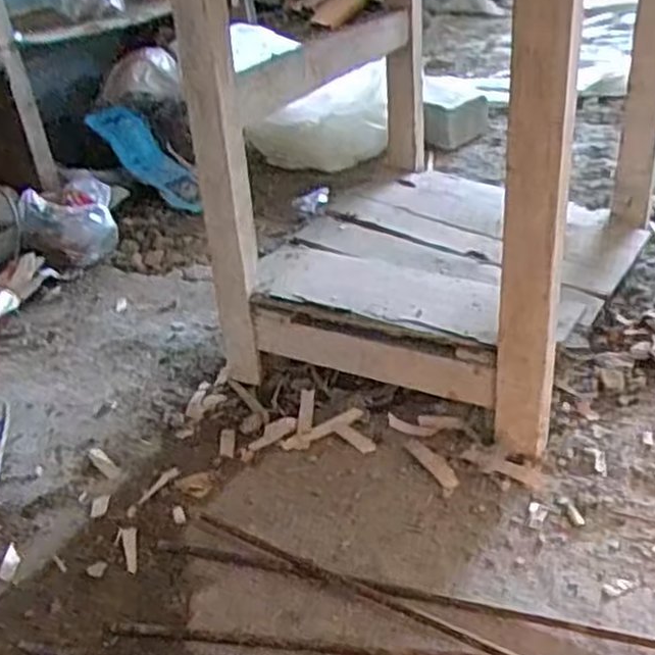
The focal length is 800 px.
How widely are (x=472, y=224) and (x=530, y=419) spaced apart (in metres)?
0.46

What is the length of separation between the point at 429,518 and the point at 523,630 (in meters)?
0.18

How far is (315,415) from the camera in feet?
3.47

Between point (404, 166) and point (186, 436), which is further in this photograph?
point (404, 166)

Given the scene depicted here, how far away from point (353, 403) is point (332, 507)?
19.4 centimetres

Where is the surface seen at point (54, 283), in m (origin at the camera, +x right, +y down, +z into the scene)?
(-0.504, -0.082, 1.460)

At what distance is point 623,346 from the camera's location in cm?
112.0

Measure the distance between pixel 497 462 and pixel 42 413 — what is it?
2.095ft

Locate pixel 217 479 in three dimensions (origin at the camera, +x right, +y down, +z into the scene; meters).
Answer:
(-0.136, 0.188, 0.979)

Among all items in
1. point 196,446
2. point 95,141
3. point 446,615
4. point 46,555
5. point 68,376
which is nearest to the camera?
point 446,615

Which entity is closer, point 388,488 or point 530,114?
point 530,114

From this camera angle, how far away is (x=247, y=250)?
3.422 feet

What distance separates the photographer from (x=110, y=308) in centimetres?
137.7

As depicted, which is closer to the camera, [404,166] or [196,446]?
[196,446]

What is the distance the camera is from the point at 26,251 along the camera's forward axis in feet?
4.92

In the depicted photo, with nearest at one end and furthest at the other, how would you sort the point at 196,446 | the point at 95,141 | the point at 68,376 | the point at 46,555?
the point at 46,555, the point at 196,446, the point at 68,376, the point at 95,141

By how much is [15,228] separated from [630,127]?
3.587 feet

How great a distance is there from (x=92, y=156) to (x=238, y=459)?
101.2 cm

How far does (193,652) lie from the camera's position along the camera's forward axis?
2.450 feet

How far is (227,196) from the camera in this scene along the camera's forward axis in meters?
1.00

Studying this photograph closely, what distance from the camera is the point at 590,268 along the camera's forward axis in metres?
1.18

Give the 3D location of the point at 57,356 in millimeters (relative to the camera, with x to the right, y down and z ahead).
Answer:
(-437, 47, 1277)

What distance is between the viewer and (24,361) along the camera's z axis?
1264mm
